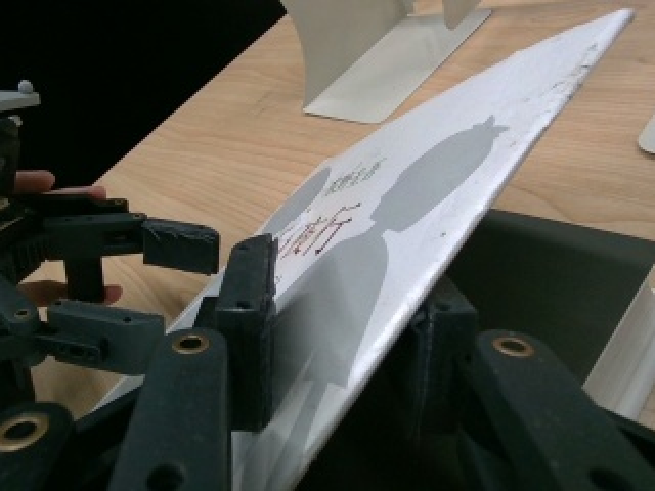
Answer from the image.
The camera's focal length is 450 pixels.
Q: What is the distance between the camera and point (x=281, y=134)? Answer in a sentence.
A: The distance between the camera and point (x=281, y=134) comes out to 35.3 centimetres.
Q: I need to know which of point (x=592, y=91) and the dark endpaper at (x=559, y=277) is farther from the camera. Answer in a sentence.
A: In this photo, of point (x=592, y=91) and the dark endpaper at (x=559, y=277), the more distant one is point (x=592, y=91).
Q: What is the true 3D distance from the dark endpaper at (x=559, y=277) to point (x=222, y=221)? Answer in a sentence.
A: The dark endpaper at (x=559, y=277) and point (x=222, y=221) are 22.1 centimetres apart.
Q: From the camera's point of view, which is nearer: point (x=222, y=221) or point (x=172, y=379)? Answer in a sentence.
A: Of point (x=222, y=221) and point (x=172, y=379), the shallower in depth is point (x=172, y=379).
Q: Estimate the distance from the camera to point (x=207, y=93). Answer in a sentence.
A: Seen from the camera, point (x=207, y=93) lies at a depth of 50.3 centimetres.
Q: Checking: how far is point (x=410, y=240) from my camera right now? Answer in a sentence.
A: The distance between the camera and point (x=410, y=240) comes out to 8.7 centimetres.
Q: Give me the depth of point (x=406, y=50). Answer in a sentence.
A: The range from the camera to point (x=406, y=50) is 35.1 centimetres.
